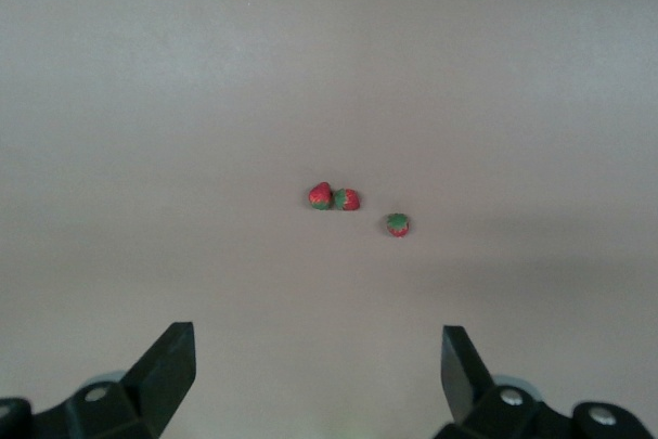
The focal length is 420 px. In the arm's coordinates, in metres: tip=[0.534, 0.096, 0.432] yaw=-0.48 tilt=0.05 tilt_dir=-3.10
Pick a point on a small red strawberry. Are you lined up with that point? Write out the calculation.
Small red strawberry: pixel (345, 197)
Spot straight below the gripper: (351, 180)
Error right in the image ~ -0.008 m
Error up in the image ~ -0.020 m
Image right, in the arm's axes = (cos(yaw), sin(yaw)) = (cos(-0.48), sin(-0.48)) = (0.887, -0.462)
Image up, in the arm's axes = (-sin(yaw), cos(yaw)) = (0.462, 0.887)
Move = error right * image right + error up * image up = -0.008 * (0.887, -0.462) + (-0.020) * (0.462, 0.887) = (-0.016, -0.014) m
Goal = tip + move = (0.534, 0.096) + (-0.016, -0.014) = (0.518, 0.082) m
Length of the move = sqrt((-0.016)**2 + (-0.014)**2) = 0.021 m
Lined up (within 0.02 m)? 0.021 >= 0.02, so no
